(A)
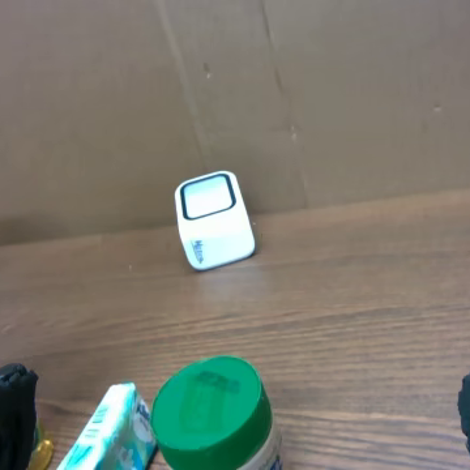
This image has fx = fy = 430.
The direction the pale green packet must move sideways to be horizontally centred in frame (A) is right.
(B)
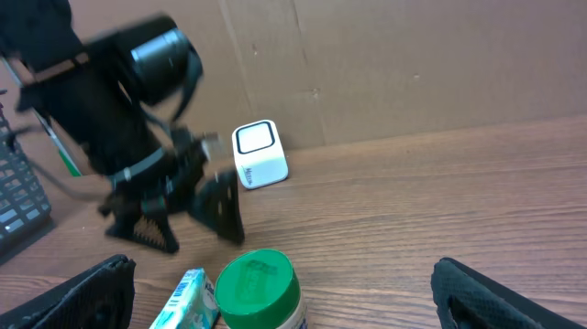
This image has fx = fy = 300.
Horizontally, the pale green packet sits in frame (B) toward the left.
